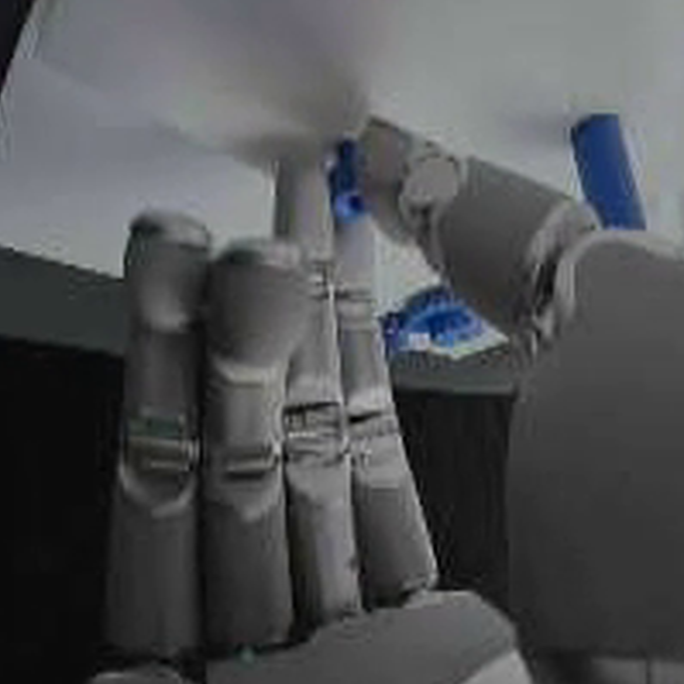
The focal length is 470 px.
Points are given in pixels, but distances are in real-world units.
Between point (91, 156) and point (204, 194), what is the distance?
4.0 centimetres

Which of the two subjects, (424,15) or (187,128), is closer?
(424,15)

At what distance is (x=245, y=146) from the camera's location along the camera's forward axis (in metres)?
0.122

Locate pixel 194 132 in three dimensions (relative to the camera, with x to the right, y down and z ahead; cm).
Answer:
(-4.0, -4.3, 11.6)

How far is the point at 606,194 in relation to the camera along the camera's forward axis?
111mm

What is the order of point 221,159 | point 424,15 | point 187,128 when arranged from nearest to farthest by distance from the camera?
point 424,15, point 187,128, point 221,159

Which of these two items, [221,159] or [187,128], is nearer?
[187,128]

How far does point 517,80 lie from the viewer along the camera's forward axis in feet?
0.373

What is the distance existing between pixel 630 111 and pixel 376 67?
3.63 inches

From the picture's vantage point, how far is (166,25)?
0.088 meters

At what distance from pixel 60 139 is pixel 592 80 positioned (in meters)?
0.159

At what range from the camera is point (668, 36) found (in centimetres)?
9.8

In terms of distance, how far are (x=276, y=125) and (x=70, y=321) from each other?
0.671 feet

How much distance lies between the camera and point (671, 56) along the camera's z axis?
0.104 metres

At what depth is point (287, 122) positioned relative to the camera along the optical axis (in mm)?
117

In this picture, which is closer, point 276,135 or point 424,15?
point 424,15

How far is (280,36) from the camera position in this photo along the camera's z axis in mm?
94

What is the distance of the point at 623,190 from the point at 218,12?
109 millimetres

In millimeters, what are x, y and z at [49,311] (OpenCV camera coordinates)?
(-165, -13, 238)

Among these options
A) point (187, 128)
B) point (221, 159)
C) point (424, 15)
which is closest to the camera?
point (424, 15)

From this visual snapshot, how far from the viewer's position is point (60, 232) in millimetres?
167

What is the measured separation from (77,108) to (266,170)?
0.184 ft

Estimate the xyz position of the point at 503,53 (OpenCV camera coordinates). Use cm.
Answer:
(4.0, -6.0, 10.5)
